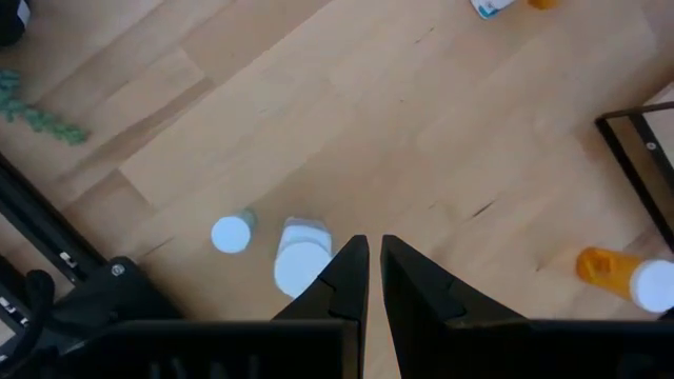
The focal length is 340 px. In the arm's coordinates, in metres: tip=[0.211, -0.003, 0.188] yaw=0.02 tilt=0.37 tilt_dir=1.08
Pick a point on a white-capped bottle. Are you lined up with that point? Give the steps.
White-capped bottle: pixel (301, 257)
Where the gripper would land: (310, 207)
Error right in the picture ≈ -0.015 m
Error up in the picture ≈ -0.028 m
Picture right, in the arm's axes = (cos(yaw), sin(yaw)) = (cos(0.02), sin(0.02)) = (1.000, 0.020)
Picture up, in the arm's axes = (-sin(yaw), cos(yaw)) = (-0.020, 1.000)
Move = error right × picture right + error up × picture up = -0.015 × (1.000, 0.020) + (-0.028) × (-0.020, 1.000) = (-0.014, -0.028) m
Target = tip + move = (0.211, -0.003) + (-0.014, -0.028) = (0.197, -0.031) m
Distance to move = √((-0.014)² + (-0.028)²) = 0.031 m
Lined up (within 0.02 m)? 0.031 ≥ 0.02, so no
